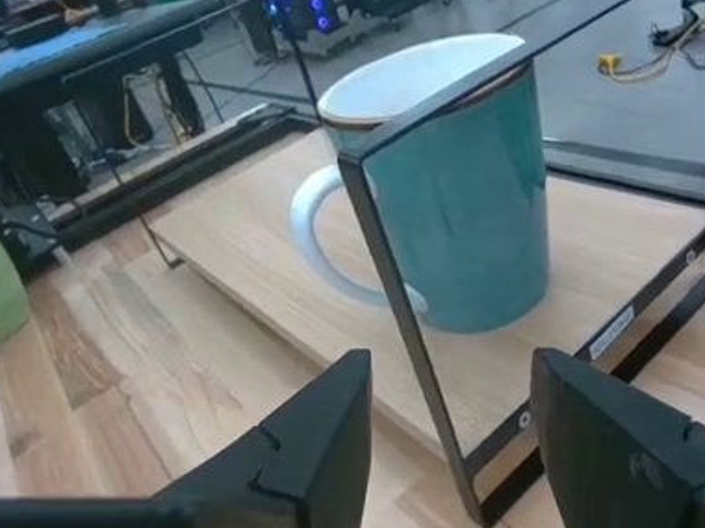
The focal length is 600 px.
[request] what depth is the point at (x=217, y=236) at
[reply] 48 centimetres
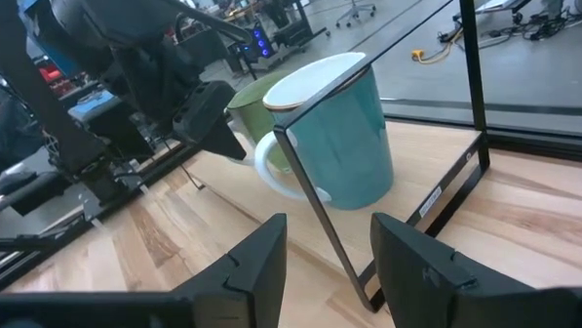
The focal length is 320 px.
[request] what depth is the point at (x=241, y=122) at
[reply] 35 centimetres
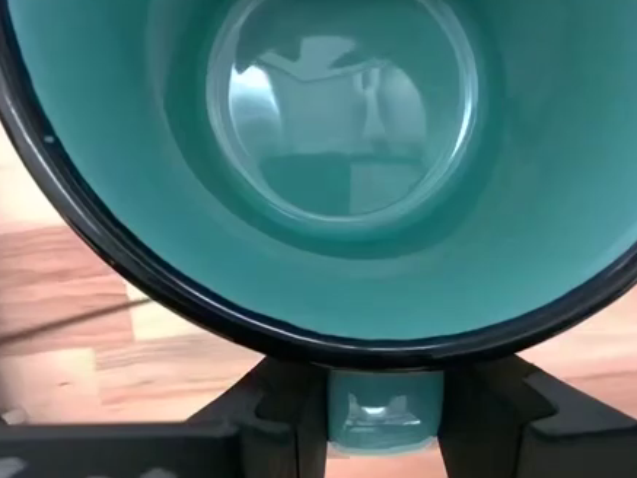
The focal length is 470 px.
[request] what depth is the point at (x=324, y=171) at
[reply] 13 centimetres
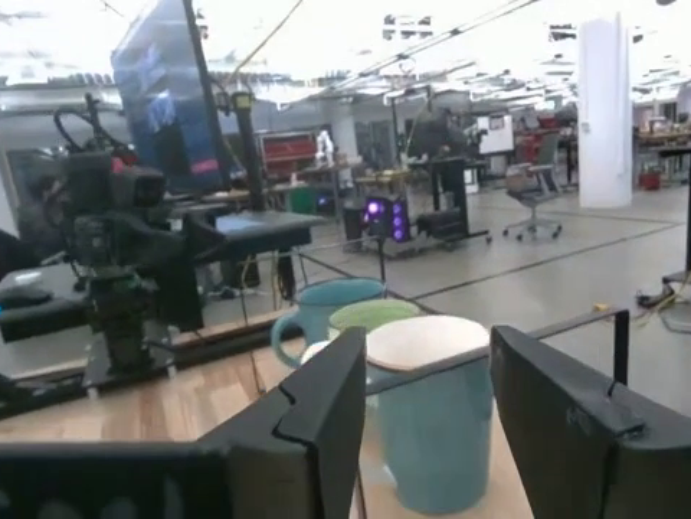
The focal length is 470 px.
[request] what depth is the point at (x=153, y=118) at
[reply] 125 centimetres
